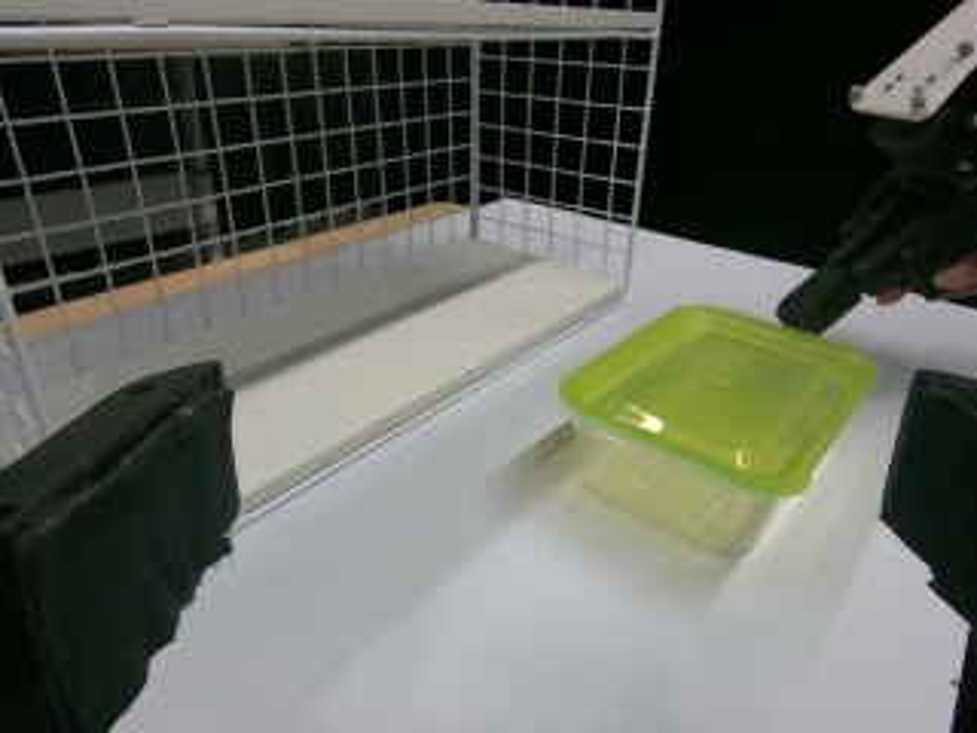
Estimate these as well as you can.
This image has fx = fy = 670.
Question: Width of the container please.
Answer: 0.114 metres.

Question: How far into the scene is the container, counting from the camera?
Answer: 0.358 metres.

